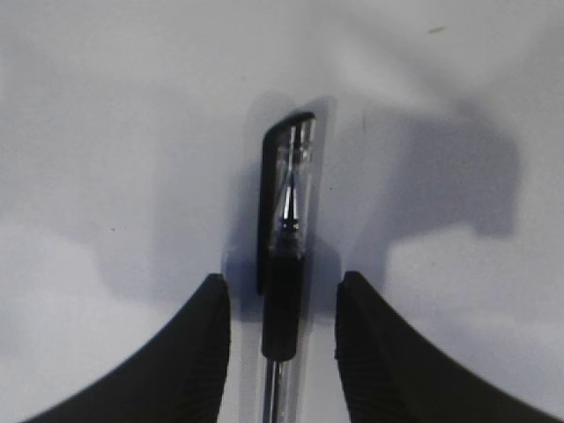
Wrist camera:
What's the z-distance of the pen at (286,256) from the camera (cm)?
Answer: 11.6
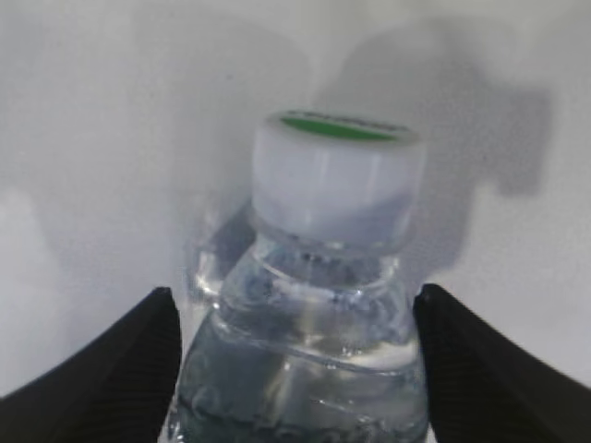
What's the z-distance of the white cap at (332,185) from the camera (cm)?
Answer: 10.3
